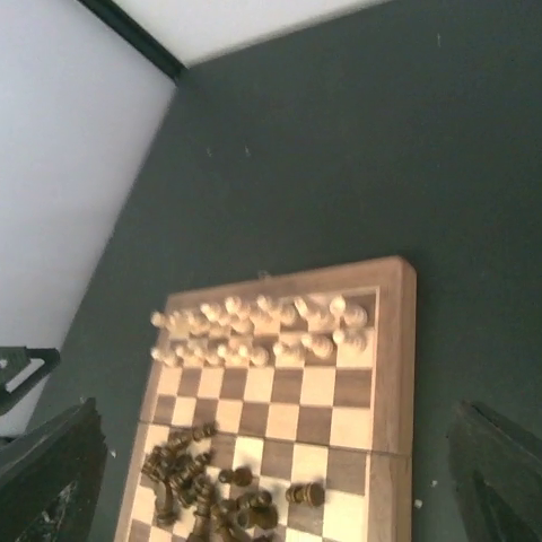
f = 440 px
Question: Suppose you drive the end effector forward by 5 inches. Would you still come up short of the board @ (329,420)? True or false?
Answer: true

Question: Relative to where the hand is now, is the board left or right?
Answer: right

